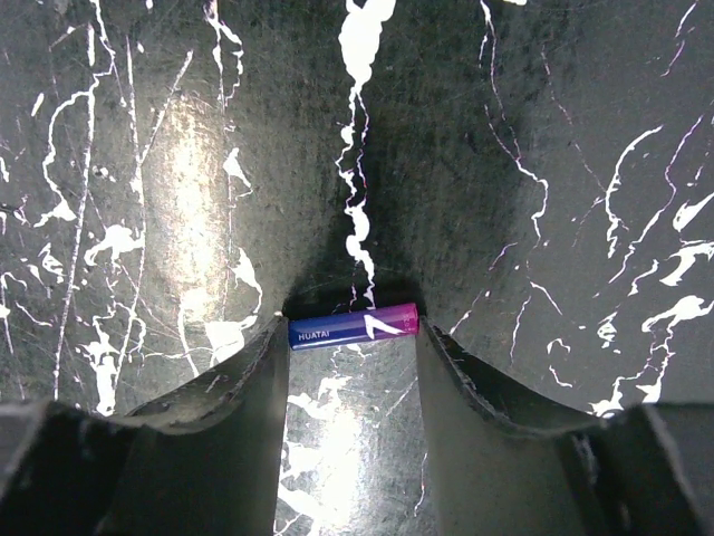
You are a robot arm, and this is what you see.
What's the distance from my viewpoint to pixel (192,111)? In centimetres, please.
12.4 centimetres
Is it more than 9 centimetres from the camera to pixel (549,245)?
Yes
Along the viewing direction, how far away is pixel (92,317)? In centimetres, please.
15.3 centimetres
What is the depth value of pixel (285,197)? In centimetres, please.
13.4 centimetres
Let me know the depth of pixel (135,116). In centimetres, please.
12.4 centimetres
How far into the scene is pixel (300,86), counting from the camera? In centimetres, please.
12.0 centimetres
